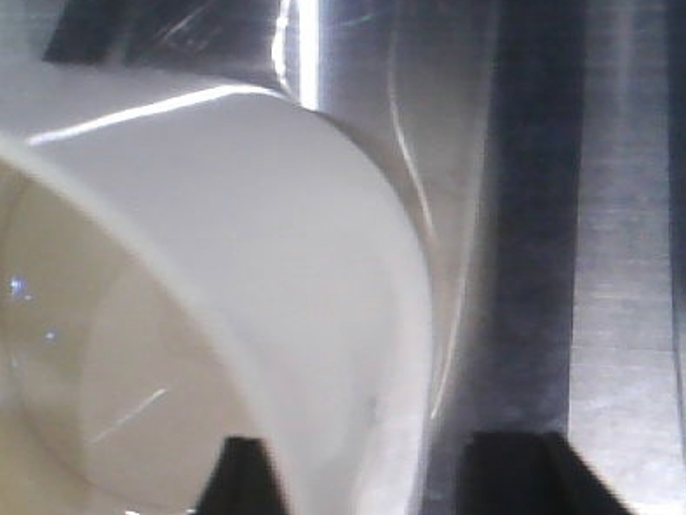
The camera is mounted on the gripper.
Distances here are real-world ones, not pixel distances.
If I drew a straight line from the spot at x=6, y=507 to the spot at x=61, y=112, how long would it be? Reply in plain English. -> It comes to 141 mm.
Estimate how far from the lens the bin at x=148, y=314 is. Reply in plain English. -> I'd estimate 209 mm.
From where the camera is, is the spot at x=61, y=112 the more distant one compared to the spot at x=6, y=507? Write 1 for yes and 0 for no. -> 0
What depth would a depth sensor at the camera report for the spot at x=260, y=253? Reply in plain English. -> Around 91 mm.
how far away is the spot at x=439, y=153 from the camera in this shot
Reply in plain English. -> Estimated at 184 mm.
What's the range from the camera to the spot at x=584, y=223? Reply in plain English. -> Roughly 179 mm.
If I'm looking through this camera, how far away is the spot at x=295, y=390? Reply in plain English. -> Approximately 98 mm.
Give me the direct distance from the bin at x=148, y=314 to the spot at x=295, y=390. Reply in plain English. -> Somewhere around 119 mm.
